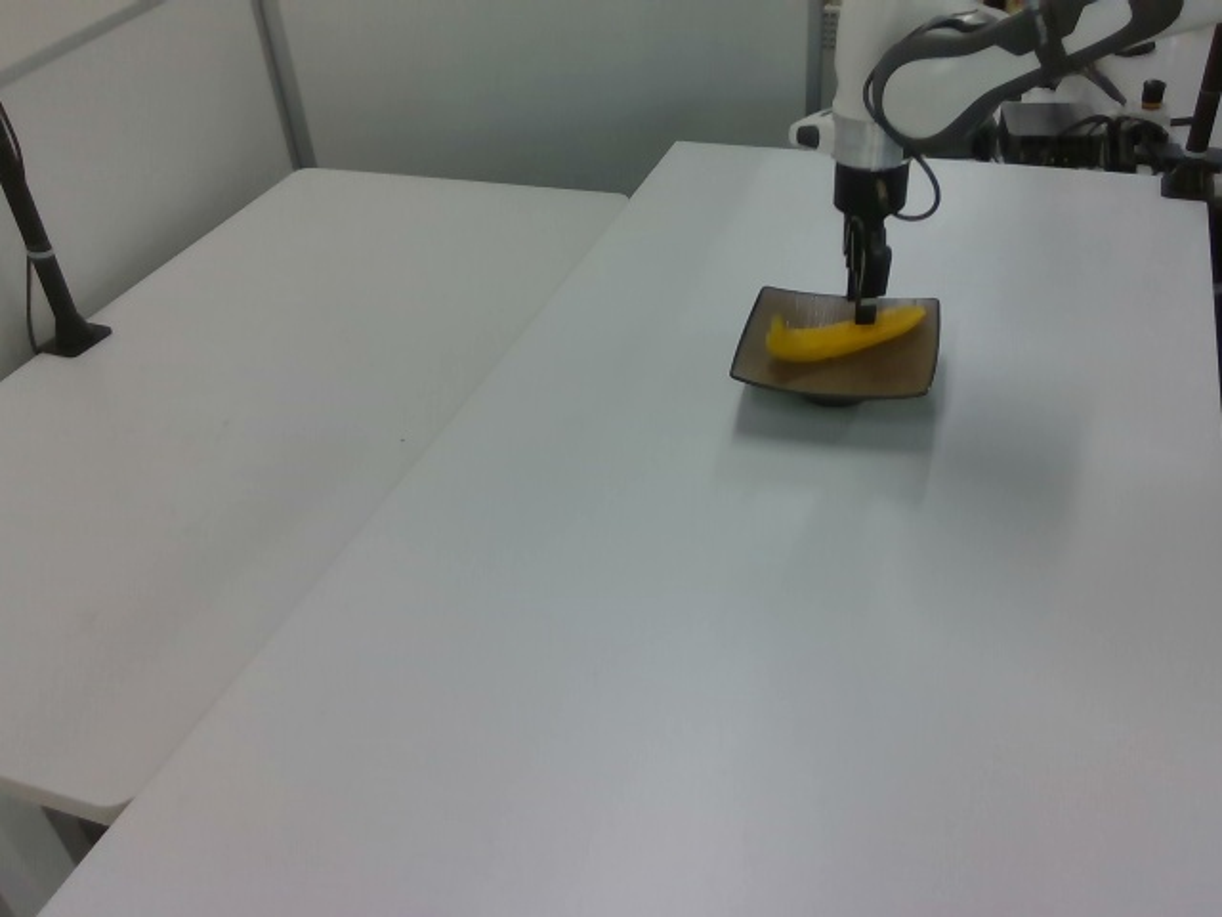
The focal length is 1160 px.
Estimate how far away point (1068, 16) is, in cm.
93.2
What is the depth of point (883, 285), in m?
1.219
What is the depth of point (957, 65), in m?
0.985
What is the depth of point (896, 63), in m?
1.015
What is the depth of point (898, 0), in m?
1.072
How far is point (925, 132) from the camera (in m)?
1.021
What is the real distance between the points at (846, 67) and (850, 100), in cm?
3.2
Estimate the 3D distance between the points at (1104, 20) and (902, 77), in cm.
16.5
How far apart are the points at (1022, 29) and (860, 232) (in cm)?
30.7
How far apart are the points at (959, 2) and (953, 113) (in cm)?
14.3
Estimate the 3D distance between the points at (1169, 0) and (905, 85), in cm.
20.9
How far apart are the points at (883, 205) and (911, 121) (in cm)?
17.7
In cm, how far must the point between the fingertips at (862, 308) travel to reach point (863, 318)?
4.0
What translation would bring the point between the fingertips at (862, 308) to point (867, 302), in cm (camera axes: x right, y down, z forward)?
-0.4, 0.0, -4.5
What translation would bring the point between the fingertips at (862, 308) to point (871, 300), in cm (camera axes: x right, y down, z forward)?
0.0, -0.2, -4.7
